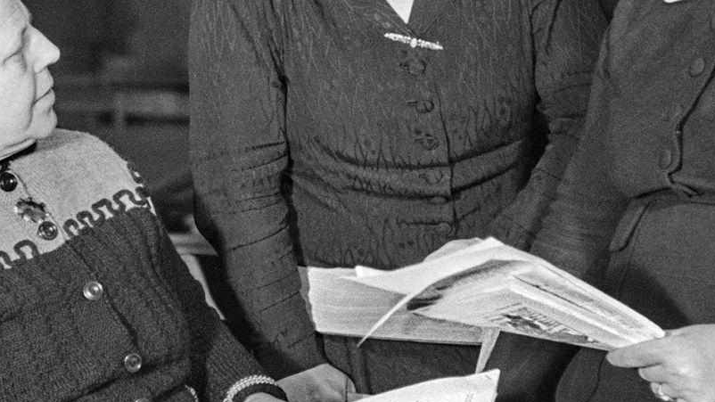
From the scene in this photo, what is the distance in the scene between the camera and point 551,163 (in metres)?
2.15

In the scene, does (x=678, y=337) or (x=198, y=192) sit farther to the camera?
(x=198, y=192)

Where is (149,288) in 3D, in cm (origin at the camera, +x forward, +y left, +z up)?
(185, 24, -10)

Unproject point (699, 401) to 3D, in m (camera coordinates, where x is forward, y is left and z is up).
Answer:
(1.73, -0.34, -0.20)

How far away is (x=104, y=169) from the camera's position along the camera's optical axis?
1.89 metres

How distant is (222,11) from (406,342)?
52 cm

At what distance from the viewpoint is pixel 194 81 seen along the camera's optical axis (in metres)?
2.13

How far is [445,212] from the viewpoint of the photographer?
85.1 inches

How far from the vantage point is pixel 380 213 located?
2.17 meters

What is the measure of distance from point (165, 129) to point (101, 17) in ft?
0.85

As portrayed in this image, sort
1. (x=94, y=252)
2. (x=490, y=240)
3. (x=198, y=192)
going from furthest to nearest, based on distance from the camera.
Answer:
(x=198, y=192)
(x=94, y=252)
(x=490, y=240)

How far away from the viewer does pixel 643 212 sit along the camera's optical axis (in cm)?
190

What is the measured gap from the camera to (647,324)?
1595 millimetres

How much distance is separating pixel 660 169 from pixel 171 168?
1242mm

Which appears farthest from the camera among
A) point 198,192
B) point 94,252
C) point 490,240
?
point 198,192

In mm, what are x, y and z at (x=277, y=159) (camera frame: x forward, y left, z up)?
(2146, 104, 54)

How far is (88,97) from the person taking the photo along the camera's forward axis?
2.95m

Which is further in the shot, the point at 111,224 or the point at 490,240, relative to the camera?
the point at 111,224

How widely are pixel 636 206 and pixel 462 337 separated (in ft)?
1.25

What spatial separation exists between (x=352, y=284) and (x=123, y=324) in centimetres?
44

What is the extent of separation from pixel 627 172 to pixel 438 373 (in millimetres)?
483

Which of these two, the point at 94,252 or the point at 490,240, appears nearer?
the point at 490,240

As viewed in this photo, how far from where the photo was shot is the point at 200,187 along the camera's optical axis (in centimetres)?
215
